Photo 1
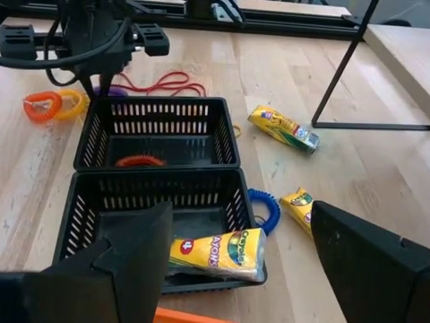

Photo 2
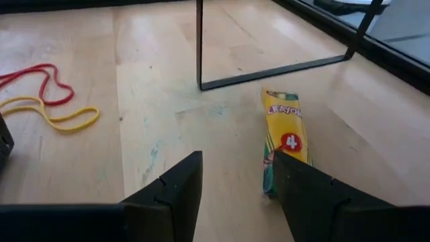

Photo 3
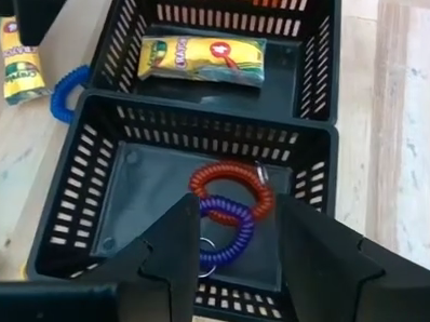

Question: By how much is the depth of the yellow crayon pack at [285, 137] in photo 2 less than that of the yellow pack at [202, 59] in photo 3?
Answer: 0.108 metres.

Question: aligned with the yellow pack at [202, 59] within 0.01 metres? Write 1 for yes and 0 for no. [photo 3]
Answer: 0

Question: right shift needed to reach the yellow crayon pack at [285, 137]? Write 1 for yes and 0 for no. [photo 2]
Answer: 1

